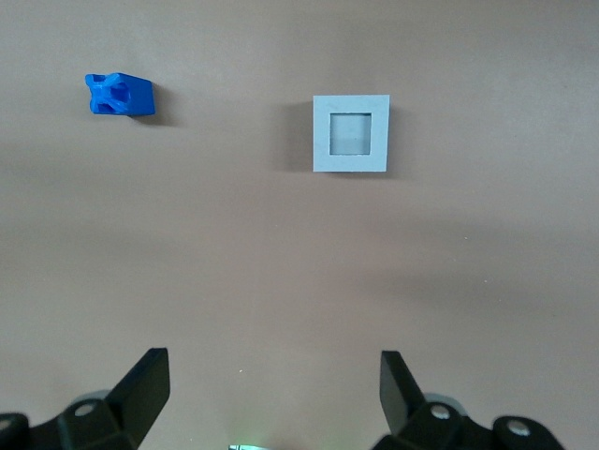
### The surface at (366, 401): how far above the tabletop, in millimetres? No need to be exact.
Approx. 0 mm.

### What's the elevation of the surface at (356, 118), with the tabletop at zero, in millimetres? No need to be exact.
Approx. 72 mm.

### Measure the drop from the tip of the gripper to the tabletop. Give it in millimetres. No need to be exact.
Approx. 389 mm.

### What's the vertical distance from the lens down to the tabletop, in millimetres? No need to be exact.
Approx. 526 mm.

